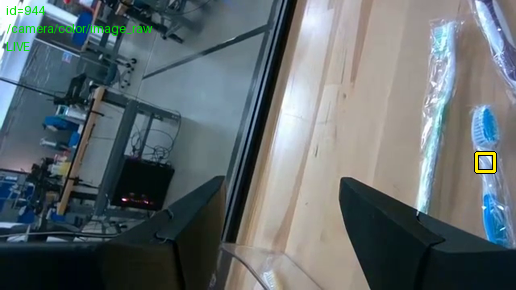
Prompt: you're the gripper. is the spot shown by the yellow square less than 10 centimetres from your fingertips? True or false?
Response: false

